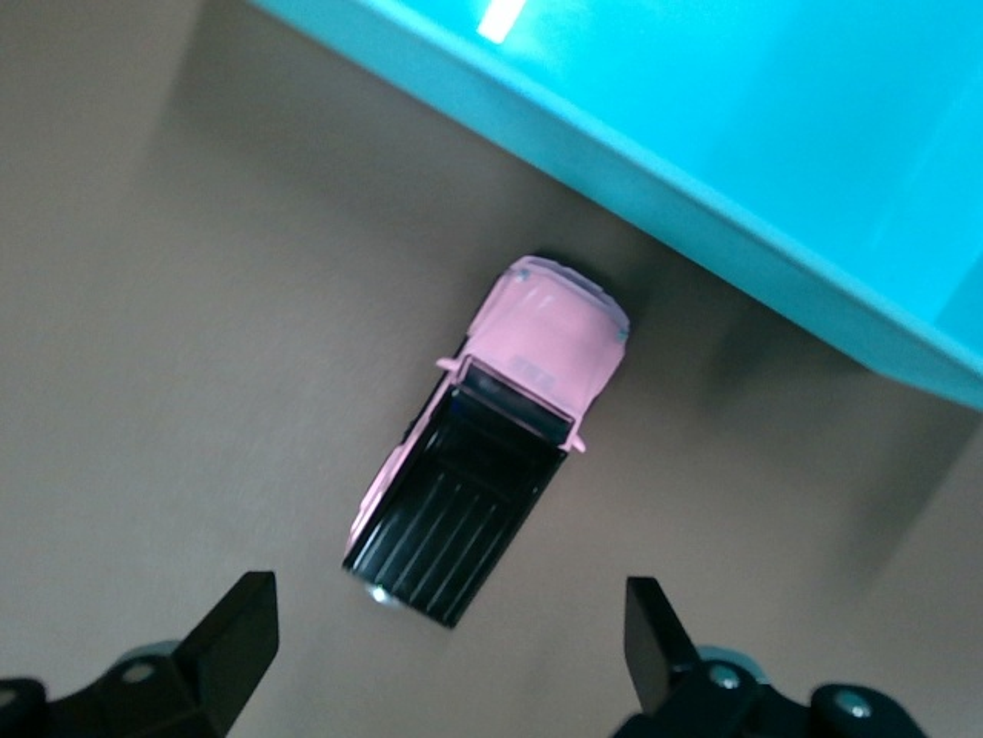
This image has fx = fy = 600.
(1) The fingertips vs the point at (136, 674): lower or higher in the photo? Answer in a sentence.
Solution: In the photo, the fingertips appear higher than the point at (136, 674).
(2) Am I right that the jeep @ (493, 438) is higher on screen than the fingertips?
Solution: Yes.
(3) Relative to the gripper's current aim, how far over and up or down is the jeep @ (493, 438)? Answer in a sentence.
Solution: Getting the TCP in line with the jeep @ (493, 438) takes 1.1 centimetres to the right and 3.5 centimetres up.
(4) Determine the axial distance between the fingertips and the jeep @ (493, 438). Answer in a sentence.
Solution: Counting only the direction the gripper points, the jeep @ (493, 438) is ahead of the jaw tips by 3.1 centimetres.
